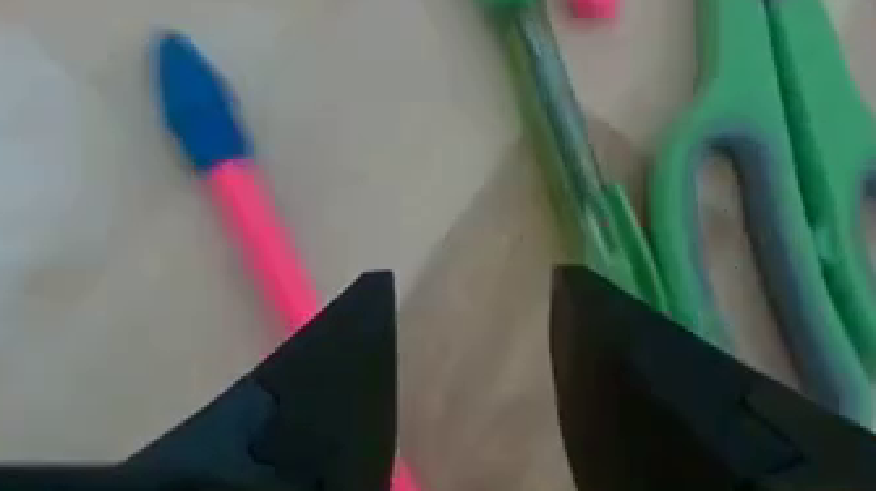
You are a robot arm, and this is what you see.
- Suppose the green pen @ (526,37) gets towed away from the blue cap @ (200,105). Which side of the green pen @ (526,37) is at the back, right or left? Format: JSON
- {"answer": "left"}
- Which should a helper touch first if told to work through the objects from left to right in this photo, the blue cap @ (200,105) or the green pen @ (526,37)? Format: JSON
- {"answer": "the blue cap"}
